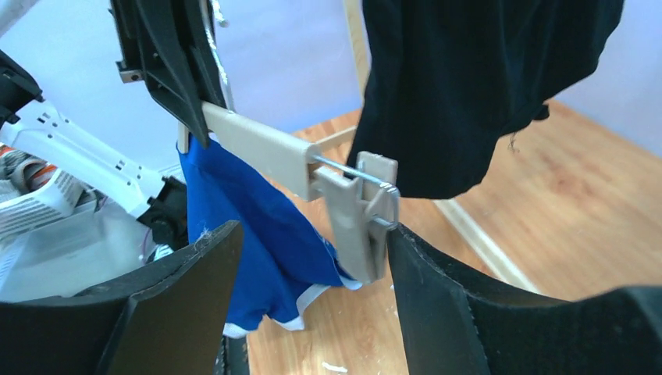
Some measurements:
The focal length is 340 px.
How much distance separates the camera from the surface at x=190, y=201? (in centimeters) 32.0
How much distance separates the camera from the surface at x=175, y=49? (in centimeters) 24.1
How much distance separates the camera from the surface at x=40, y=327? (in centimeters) 4.7
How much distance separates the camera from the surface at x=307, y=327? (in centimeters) 46.8
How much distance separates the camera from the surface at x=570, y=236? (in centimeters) 47.0
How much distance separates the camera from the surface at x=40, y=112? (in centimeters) 42.7
